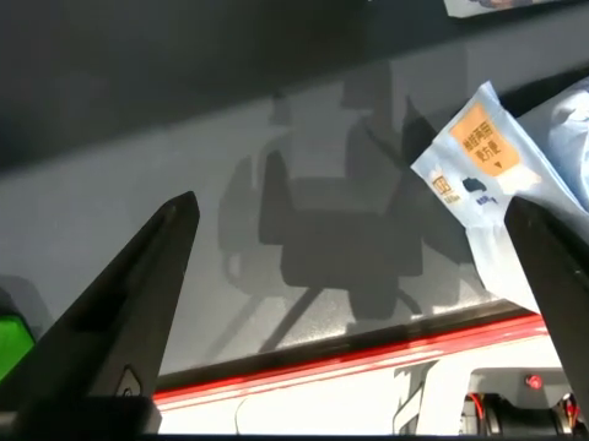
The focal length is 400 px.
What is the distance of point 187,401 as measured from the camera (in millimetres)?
216

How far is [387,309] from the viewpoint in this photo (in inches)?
8.06

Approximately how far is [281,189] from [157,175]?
76 millimetres

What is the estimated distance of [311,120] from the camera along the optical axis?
0.730 ft

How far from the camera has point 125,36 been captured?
25.4 cm

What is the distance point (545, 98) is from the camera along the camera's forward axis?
199 millimetres

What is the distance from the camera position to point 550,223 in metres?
0.10

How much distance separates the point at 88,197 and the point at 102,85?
70 mm

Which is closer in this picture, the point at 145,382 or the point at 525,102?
the point at 145,382

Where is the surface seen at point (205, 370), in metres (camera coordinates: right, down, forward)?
(-0.049, 0.083, 0.223)

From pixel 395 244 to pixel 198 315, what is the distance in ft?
0.38

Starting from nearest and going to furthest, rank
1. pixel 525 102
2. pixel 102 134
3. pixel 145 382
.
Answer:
pixel 145 382 < pixel 525 102 < pixel 102 134

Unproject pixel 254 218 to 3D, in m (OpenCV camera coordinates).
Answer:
(-0.022, -0.001, 0.225)

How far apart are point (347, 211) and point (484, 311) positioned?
8.6 cm

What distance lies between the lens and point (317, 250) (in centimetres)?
21.6

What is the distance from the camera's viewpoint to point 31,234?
0.844 feet

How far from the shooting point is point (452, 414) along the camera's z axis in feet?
2.71

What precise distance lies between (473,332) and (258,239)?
12.2 cm

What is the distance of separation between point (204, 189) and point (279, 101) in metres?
0.07

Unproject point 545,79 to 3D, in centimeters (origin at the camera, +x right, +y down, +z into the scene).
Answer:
(13.0, -7.3, 19.8)

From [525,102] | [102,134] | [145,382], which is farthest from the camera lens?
[102,134]

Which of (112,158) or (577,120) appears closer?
(577,120)
